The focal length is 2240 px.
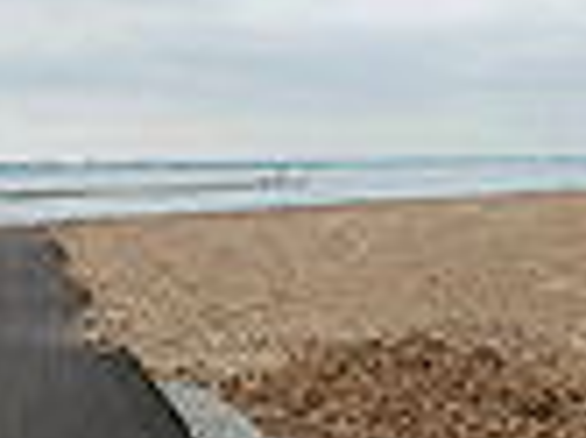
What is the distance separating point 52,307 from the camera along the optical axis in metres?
26.5

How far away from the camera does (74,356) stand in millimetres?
20329

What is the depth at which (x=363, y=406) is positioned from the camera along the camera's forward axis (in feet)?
52.4

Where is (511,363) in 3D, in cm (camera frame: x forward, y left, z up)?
(1645, -137, -101)

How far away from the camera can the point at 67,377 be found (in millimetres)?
18438

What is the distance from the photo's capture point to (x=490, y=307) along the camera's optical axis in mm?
29415

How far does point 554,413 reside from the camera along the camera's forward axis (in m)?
15.6

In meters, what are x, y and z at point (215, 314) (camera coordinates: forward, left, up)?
(26.63, 1.10, -1.12)

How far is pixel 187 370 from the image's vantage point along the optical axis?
62.7 ft

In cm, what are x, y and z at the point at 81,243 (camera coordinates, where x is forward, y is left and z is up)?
(4272, 427, -48)

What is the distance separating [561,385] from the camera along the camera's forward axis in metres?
16.0

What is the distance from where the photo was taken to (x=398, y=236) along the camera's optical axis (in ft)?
158
